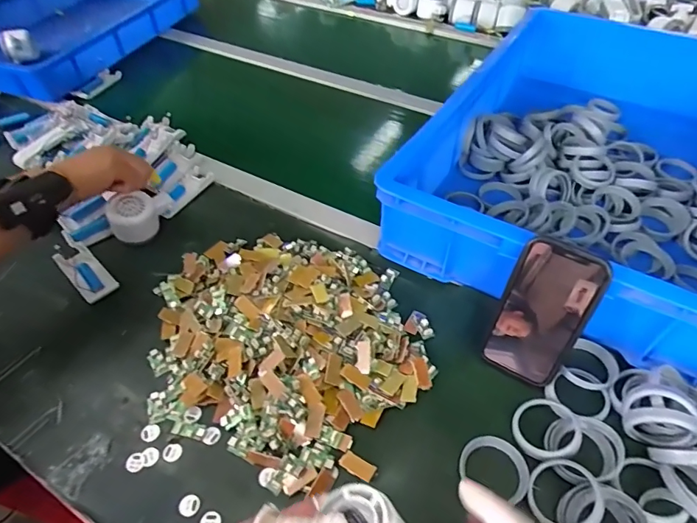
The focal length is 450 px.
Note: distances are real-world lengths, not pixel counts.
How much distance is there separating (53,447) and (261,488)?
217 millimetres

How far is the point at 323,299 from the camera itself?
510 mm

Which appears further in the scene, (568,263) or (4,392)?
(4,392)

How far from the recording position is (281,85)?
2.532ft

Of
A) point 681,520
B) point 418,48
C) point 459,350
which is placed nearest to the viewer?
point 681,520

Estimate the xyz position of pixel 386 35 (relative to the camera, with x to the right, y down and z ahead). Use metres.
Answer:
(0.107, -0.635, 1.263)

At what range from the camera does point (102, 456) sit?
17.15 inches

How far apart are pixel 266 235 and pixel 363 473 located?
0.337m

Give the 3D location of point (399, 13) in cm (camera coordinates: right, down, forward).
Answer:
(14.1, -68.4, 123.9)

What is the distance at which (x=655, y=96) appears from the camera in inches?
35.17

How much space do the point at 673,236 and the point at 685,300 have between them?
25.7cm

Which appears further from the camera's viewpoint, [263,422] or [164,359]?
[164,359]

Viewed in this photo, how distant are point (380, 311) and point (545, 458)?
22.1 cm

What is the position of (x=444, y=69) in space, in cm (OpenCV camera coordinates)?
(26.7, -53.3, 124.8)

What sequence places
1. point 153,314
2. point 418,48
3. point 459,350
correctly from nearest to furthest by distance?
point 459,350
point 153,314
point 418,48

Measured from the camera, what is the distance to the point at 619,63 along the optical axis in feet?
3.009

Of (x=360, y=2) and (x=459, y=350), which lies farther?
(x=360, y=2)

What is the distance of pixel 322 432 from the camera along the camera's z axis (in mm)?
431

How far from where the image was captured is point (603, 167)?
0.654 metres

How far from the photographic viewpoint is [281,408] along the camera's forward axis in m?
0.434

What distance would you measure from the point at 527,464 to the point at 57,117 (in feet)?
3.280

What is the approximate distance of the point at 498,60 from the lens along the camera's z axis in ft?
2.288

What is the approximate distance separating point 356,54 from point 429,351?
1.015m
